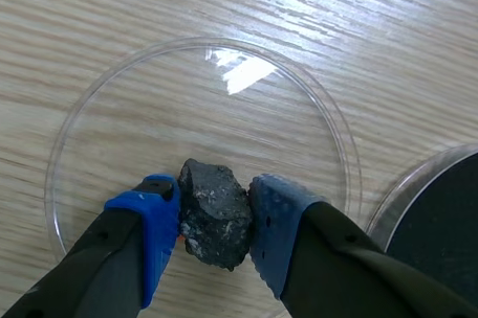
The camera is 129mm above the table.
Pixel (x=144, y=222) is 17mm above the table.
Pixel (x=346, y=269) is 42mm above the table.
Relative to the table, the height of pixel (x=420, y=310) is 63mm.
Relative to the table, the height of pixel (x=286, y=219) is 16mm.
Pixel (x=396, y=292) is 57mm above the table.
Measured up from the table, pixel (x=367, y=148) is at 0mm.
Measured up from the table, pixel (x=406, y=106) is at 0mm.
